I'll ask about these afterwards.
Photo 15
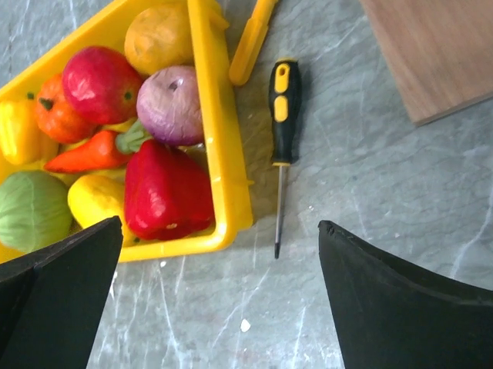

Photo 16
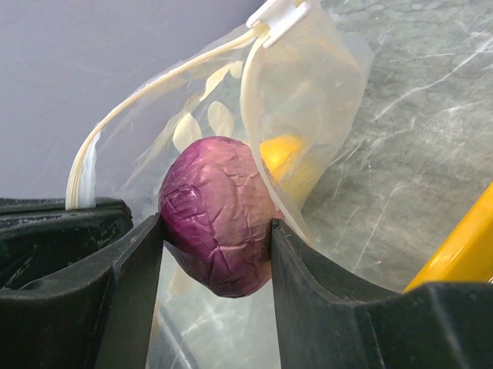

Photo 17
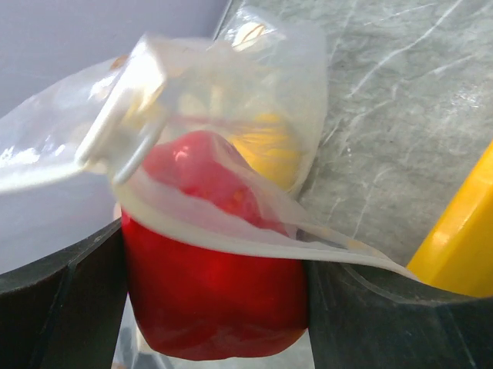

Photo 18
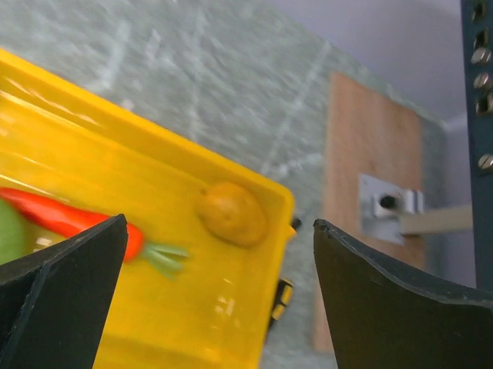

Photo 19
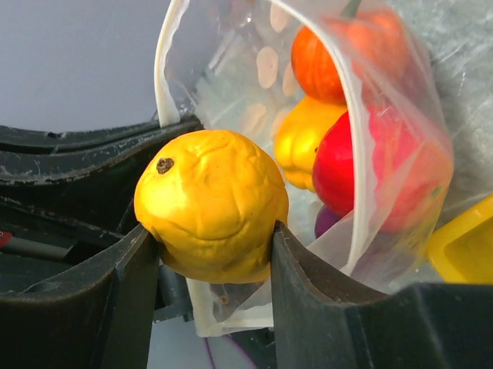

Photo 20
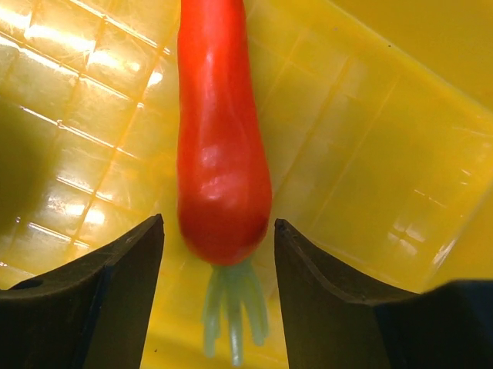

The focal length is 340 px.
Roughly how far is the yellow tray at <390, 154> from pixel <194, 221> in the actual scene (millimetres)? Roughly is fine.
114
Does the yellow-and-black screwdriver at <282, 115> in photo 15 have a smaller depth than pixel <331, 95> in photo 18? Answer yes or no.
Yes.
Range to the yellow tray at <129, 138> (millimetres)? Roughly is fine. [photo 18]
360
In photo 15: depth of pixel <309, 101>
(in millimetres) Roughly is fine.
270
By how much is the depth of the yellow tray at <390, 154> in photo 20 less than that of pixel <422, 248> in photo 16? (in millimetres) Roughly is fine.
72
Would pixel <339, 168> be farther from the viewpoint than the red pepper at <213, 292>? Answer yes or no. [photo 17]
Yes.
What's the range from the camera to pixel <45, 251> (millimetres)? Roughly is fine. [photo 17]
468
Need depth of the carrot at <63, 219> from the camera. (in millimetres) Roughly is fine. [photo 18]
305
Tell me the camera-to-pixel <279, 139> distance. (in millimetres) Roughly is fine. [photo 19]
269
